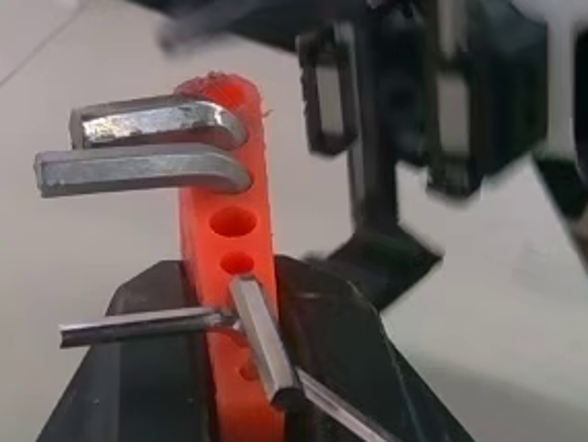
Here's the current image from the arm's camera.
**Question:** Report the depth value at the holder at (227, 230). Measure in inches. Digits only.
**Answer:** 3.3

**Question:** the depth at the point at (533, 217)? Measure in inches. Digits only.
**Answer:** 23.7

**Question:** How much further from the camera does the point at (545, 52) appear to be than the point at (100, 176)? Measure in inches. Digits only.
**Answer:** 4.8

